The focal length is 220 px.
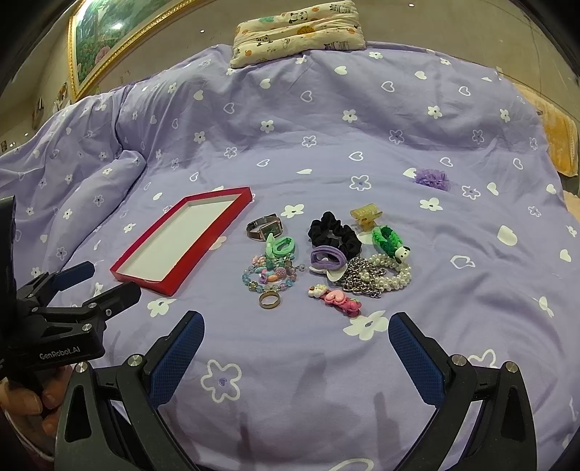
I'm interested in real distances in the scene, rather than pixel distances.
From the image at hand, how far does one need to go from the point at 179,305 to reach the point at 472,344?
0.328 m

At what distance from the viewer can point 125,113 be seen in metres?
0.653

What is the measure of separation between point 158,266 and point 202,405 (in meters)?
0.289

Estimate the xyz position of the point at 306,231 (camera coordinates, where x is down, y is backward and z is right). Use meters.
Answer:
(-0.026, -0.344, 0.019)

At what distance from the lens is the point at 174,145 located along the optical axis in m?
0.675

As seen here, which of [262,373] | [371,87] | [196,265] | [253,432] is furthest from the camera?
[371,87]

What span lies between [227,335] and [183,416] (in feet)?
0.326

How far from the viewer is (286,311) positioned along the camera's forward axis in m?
0.229

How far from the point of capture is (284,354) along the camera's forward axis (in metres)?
0.185

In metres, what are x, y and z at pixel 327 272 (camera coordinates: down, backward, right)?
(0.029, -0.257, 0.038)

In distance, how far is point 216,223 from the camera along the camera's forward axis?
0.374 metres

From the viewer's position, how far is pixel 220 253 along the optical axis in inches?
13.39

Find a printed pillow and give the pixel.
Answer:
(298,30)

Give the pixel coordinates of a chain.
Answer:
(377, 275)

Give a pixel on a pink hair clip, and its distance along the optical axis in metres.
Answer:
(339, 298), 0.217 metres

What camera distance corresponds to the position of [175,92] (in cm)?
57.0

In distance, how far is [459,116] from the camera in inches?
15.79

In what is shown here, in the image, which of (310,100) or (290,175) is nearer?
(290,175)

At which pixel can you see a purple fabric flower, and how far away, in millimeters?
[431, 179], 357 millimeters

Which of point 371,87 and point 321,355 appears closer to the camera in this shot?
point 321,355

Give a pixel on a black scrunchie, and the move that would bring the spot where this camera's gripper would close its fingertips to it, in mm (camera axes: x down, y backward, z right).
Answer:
(332, 232), offset (-59, -179, 51)

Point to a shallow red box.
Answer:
(212, 221)

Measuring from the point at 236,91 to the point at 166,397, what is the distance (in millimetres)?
766
